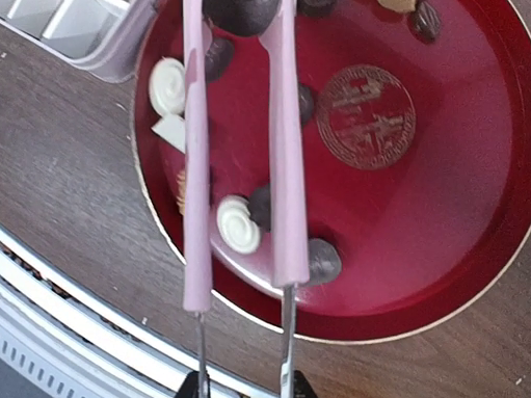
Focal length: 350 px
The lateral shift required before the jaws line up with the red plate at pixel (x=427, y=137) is 12.9 centimetres right.
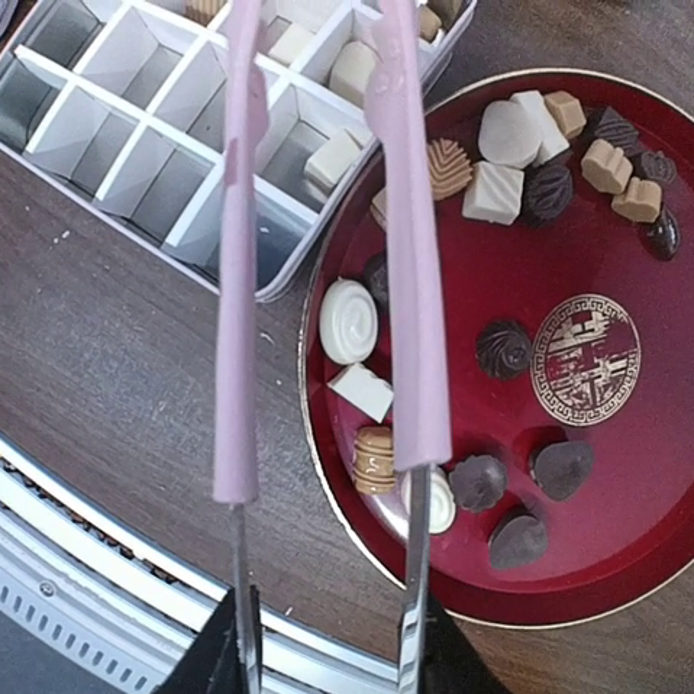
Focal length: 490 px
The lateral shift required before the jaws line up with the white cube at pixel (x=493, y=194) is 7.8 centimetres right.
